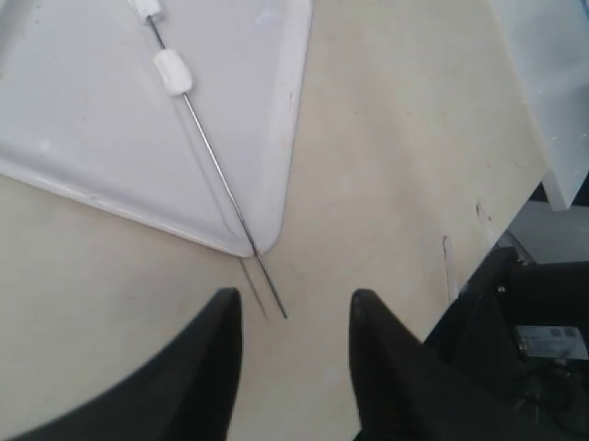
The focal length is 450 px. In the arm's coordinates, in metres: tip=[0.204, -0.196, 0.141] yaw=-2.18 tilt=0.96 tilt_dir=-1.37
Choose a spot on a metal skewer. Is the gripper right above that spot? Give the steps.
Metal skewer: pixel (150, 18)
Going straight down, the gripper lands at: (83, 324)
Error right in the image: about 0.019 m
Error up in the image: about 0.185 m
Image right, in the arm's axes = (cos(yaw), sin(yaw)) = (cos(-2.18), sin(-2.18)) = (-0.572, -0.820)
Image up, in the arm's axes = (-sin(yaw), cos(yaw)) = (0.820, -0.572)
Move = error right * image right + error up * image up = 0.019 * (-0.572, -0.820) + 0.185 * (0.820, -0.572) = (0.141, -0.121) m
New position = tip + move = (0.204, -0.196) + (0.141, -0.121) = (0.345, -0.317) m
Length of the move = sqrt(0.141^2 + (-0.121)^2) = 0.186 m
Lined up (within 0.02 m)? 0.186 >= 0.02, so no
